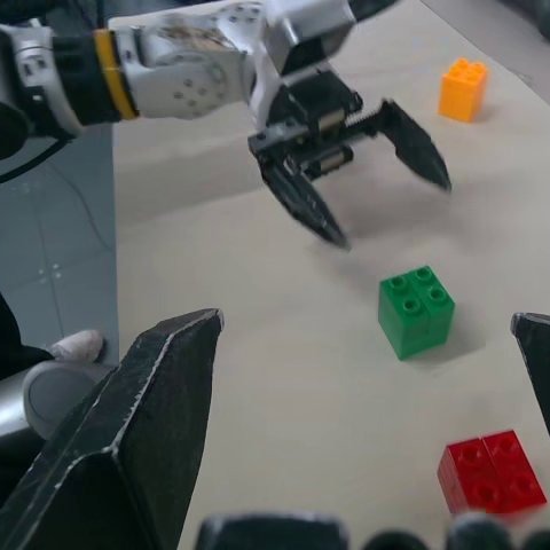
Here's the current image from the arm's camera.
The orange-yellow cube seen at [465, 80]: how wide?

38 mm.

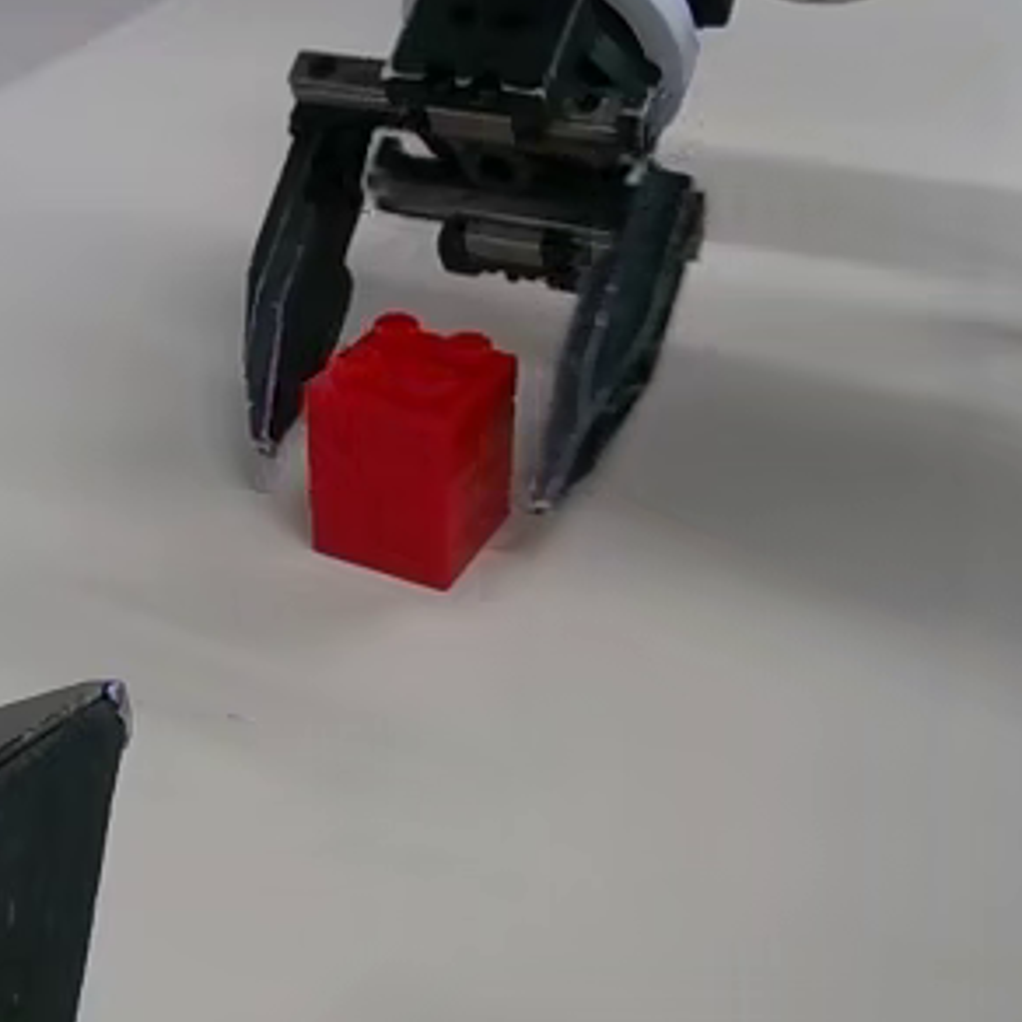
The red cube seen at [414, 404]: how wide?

39 mm.

